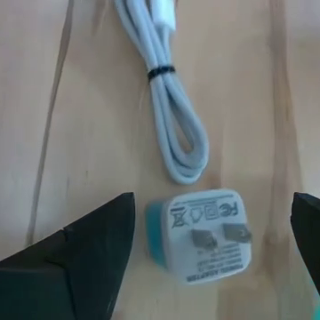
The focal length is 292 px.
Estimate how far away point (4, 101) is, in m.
0.127
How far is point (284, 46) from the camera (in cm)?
19.0
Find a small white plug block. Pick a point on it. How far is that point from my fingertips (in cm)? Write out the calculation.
Where the fingertips would meet: pixel (220, 208), depth: about 10.9 cm
Small white plug block: pixel (200, 233), depth: about 10.9 cm
Ahead = object depth - fingertip depth = 10.9 - 10.9 = 0.0 cm
Right of the fingertips: about -0.8 cm
Down from the fingertips: about 0.9 cm
Straight-line distance = sqrt(ahead^2 + right^2 + down^2) = sqrt(0.0^2 + (-0.8)^2 + 0.9^2) = 1.2 cm
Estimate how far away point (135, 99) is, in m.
0.146
